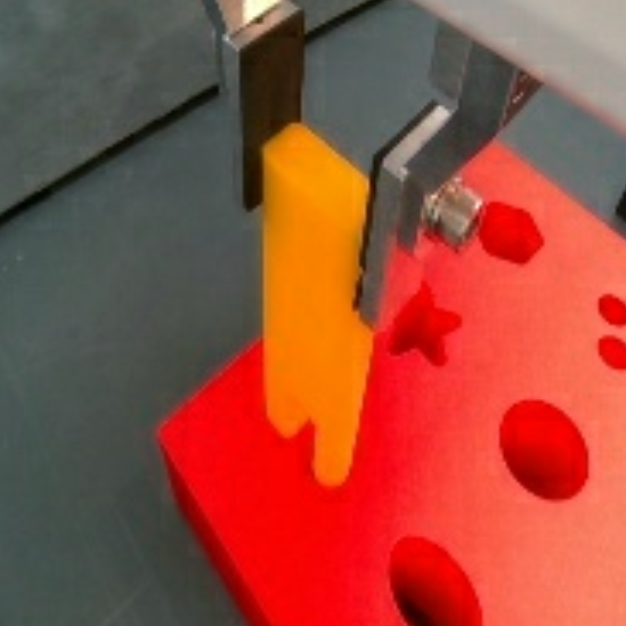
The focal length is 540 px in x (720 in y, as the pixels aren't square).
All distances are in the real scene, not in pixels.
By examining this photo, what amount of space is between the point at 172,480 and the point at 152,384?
64mm

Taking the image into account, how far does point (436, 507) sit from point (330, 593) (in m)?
0.048

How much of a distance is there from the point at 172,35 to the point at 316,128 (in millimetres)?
117

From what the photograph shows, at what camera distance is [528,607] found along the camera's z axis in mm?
188

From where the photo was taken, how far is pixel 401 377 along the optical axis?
0.767ft

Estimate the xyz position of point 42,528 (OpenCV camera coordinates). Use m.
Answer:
(-0.128, 0.076, 0.243)

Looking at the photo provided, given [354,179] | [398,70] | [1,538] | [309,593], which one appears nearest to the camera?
[354,179]

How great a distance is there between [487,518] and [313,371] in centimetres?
8.4

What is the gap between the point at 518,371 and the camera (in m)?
0.238

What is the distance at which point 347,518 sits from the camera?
0.202 m

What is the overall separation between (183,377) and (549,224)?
0.664 feet

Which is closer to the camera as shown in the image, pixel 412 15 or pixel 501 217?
pixel 501 217

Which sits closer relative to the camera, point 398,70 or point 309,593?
point 309,593

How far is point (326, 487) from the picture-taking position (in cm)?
20.7

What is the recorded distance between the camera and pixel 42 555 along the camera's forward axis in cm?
23.7

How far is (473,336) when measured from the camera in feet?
0.808

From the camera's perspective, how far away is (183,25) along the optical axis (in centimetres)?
39.8

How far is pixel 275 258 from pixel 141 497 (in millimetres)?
141

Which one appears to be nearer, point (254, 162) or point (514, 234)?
point (254, 162)

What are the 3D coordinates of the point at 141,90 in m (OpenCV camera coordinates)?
(-0.123, -0.120, 0.385)

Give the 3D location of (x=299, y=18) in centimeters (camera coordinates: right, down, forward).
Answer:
(-0.4, -5.5, 13.6)

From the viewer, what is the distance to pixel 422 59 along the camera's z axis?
0.452 metres

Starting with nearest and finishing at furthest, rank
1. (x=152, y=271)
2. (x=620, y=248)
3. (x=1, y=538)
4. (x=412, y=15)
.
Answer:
(x=1, y=538) < (x=620, y=248) < (x=152, y=271) < (x=412, y=15)
